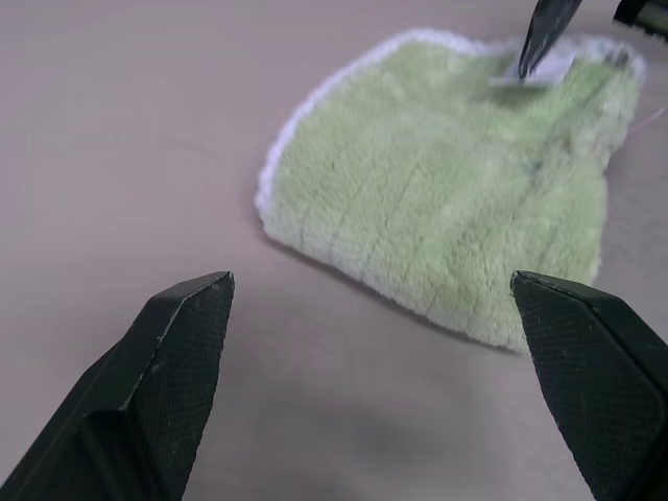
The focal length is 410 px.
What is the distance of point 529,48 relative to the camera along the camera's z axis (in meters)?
0.15

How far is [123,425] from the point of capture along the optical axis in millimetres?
57

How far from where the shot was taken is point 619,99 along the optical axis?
174 millimetres

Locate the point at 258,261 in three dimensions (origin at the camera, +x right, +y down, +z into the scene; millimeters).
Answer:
(-28, 3, 153)

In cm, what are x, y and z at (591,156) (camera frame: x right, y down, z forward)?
(10.0, -3.8, 15.9)

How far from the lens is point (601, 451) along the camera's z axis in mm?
68

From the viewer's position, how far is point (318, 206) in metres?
0.15

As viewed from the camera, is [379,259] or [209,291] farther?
[379,259]

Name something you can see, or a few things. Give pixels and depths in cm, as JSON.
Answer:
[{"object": "towel", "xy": [460, 198], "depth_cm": 14.6}]

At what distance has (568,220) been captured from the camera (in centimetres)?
13.9

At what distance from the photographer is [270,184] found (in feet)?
0.51

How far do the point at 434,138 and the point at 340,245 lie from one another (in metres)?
0.06

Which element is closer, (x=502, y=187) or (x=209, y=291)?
(x=209, y=291)

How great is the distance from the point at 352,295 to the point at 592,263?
8.1cm

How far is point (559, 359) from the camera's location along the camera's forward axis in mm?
82

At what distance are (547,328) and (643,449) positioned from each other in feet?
0.10

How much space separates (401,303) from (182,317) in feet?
0.28
